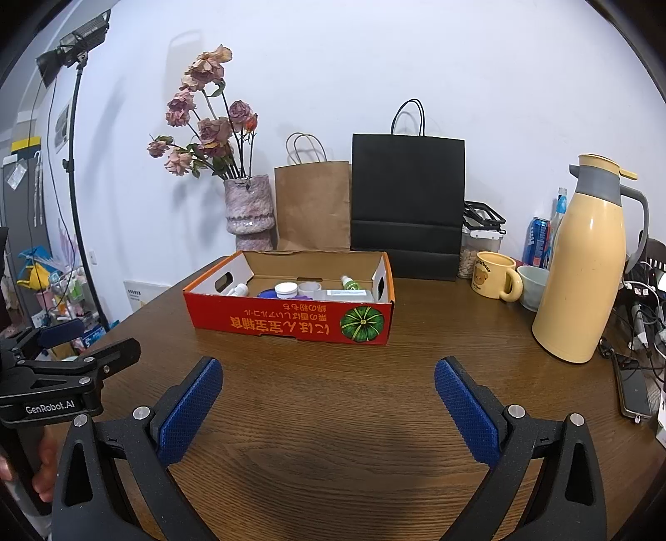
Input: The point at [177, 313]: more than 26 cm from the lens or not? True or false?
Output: True
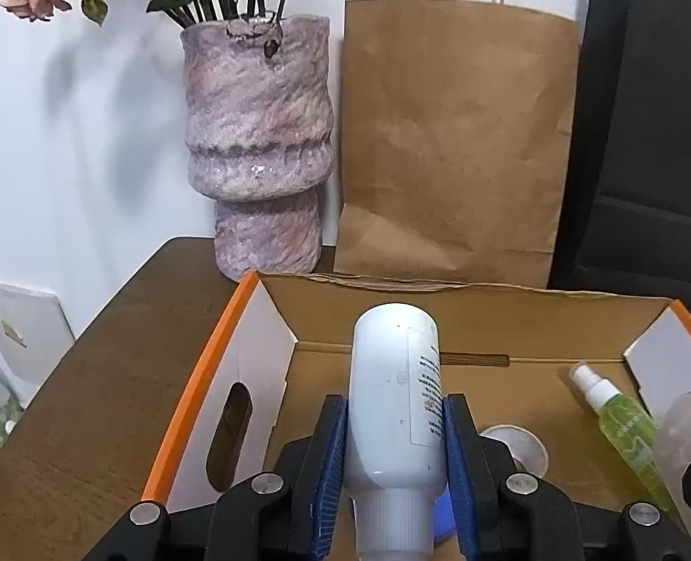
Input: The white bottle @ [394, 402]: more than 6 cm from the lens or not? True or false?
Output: True
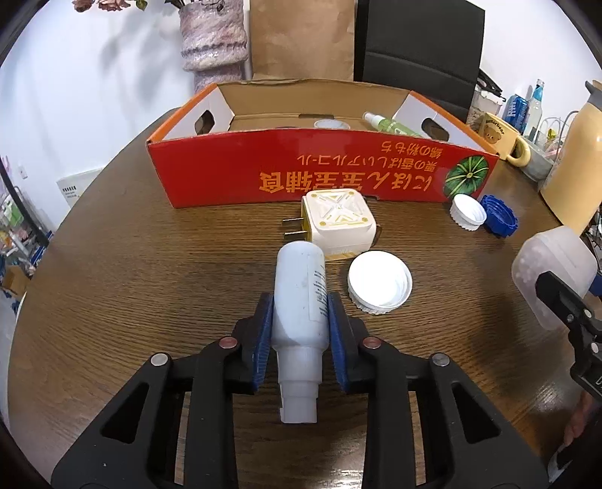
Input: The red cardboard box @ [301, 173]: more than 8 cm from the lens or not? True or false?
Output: True
